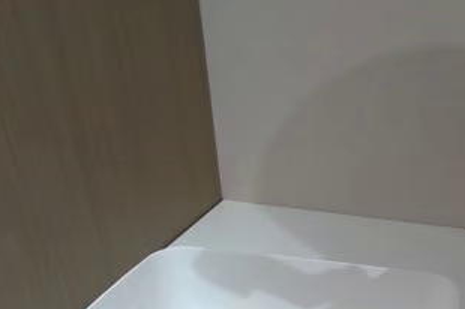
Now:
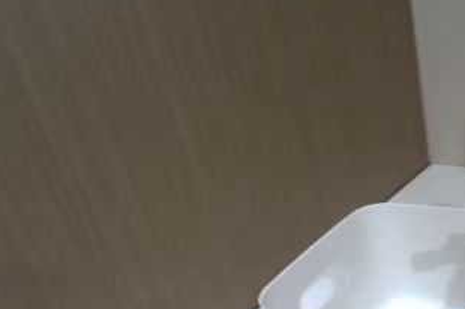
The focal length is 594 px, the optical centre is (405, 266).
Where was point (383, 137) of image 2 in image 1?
[173, 171]
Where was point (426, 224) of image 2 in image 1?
[227, 267]
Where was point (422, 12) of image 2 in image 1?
[216, 48]
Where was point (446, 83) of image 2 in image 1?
[240, 120]
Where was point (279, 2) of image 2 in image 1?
[61, 25]
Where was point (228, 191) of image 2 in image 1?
out of view
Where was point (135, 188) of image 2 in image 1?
out of view
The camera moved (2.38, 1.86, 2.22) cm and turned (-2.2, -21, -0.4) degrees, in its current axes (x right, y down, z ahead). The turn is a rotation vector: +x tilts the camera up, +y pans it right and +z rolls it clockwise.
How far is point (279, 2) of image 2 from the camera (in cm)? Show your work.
Match in image 1: (61, 25)
Lens distortion: too large to triangulate
Depth ≈ 62.6 cm
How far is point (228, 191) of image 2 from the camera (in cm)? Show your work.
Match in image 1: out of view, so can't triangulate
Depth ≈ 60.8 cm
